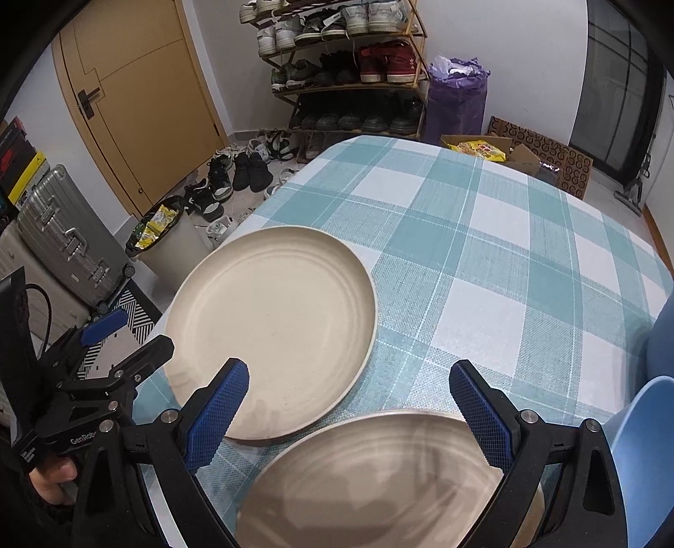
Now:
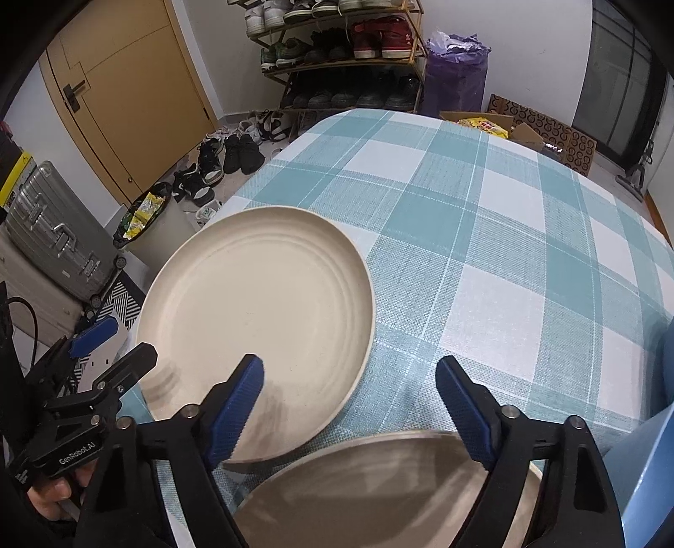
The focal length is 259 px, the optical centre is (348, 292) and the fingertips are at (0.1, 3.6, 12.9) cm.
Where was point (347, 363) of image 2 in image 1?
[352, 359]
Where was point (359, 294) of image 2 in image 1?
[364, 302]
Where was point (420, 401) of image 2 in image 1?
[414, 390]
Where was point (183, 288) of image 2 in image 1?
[206, 295]
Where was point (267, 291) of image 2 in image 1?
[284, 299]
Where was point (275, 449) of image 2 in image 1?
[285, 428]
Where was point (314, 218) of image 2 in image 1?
[326, 237]
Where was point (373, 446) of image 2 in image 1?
[372, 421]
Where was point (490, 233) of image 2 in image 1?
[479, 251]
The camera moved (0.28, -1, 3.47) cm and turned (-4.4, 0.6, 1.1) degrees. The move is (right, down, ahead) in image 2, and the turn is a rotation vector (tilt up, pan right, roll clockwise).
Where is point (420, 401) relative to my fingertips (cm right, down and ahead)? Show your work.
In image 1: (414, 390)
Lens distortion: small
Without the rotation = (414, 390) rotated by (4.4, -0.6, -1.1) degrees = (411, 366)
Shift in y = 366 - 401 = -35 px
Pixels from centre = 366 - 292 = 74 px
Depth = (focal length * move down - pixels from centre * move ahead) / shift = (259 * (-1) - 74 * 3.47) / (-35) = (-259 - 256.78) / (-35) = -515.78 / (-35) = 14.7 cm
Right of the camera: about 4.4 cm
Down from the camera: about 6.8 cm
Offset = (right, down, depth) - fingertips = (4.4, 6.8, 14.7) - (0.1, 3.6, 12.9) = (4.3, 3.2, 1.8) cm
Would the fingertips close on that exact spot? no
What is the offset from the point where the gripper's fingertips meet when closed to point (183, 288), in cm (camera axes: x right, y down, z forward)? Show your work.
In image 1: (206, 295)
Lens distortion: too large to triangulate
Estimated depth: about 19.9 cm
Right of the camera: about -14.9 cm
Down from the camera: about -0.3 cm
Offset = (right, down, depth) - fingertips = (-14.9, -0.3, 19.9) - (0.1, 3.6, 12.9) = (-15.0, -3.9, 7.0) cm
Would the fingertips close on that exact spot? no
